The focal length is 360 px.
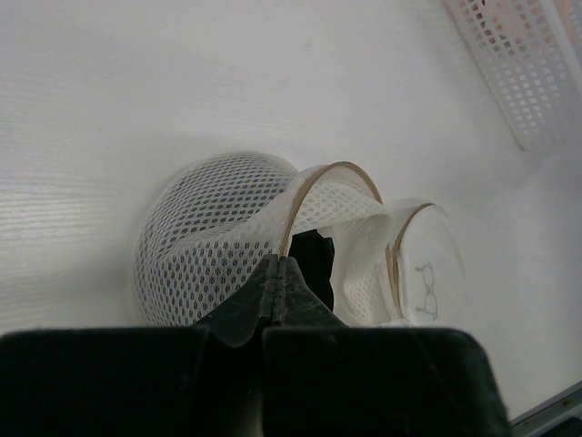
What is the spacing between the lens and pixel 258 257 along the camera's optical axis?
6.29 inches

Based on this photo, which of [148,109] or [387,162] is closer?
[148,109]

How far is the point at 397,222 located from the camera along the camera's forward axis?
0.345 metres

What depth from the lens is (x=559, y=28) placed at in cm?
33.7

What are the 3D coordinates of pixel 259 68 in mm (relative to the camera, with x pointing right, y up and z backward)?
(-28, 127, -291)

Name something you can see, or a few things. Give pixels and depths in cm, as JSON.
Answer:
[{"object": "laundry bag", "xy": [210, 237], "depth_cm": 18.7}]

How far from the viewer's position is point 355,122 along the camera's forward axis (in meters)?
0.338

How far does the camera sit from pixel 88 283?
0.223 metres

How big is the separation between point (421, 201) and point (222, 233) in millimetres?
260

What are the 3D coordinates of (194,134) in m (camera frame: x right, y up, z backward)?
(-0.073, 0.066, -0.262)

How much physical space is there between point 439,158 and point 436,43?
133 millimetres

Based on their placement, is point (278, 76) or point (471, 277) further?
point (471, 277)

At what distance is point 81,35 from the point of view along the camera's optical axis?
229 millimetres

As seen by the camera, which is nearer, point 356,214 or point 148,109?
point 356,214

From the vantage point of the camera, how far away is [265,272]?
119 mm

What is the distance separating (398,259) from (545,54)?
0.870 feet

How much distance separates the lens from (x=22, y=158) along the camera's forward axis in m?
0.210

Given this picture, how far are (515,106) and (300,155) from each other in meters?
0.307
